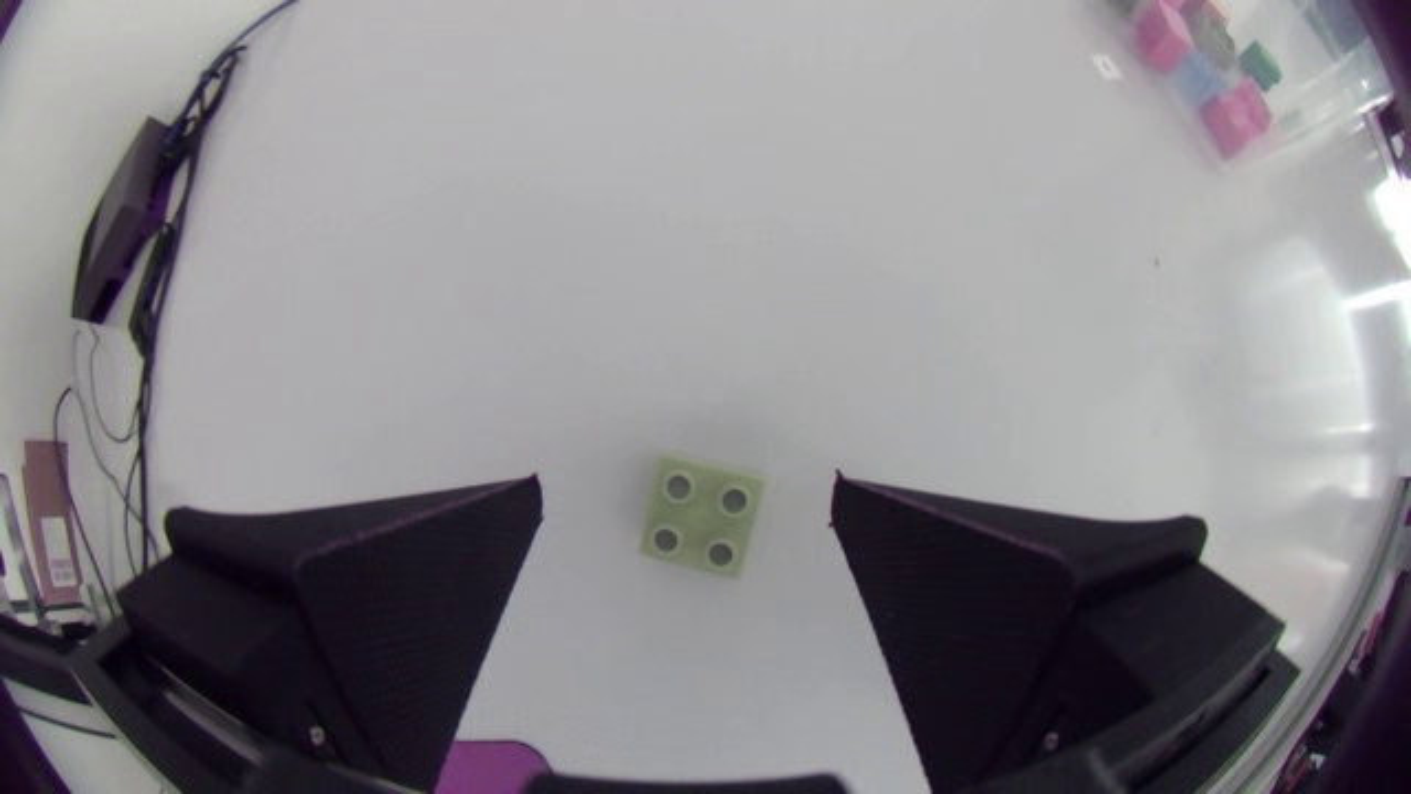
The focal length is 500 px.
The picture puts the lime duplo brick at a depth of 5.6 inches.
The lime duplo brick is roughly 1.2 inches across.
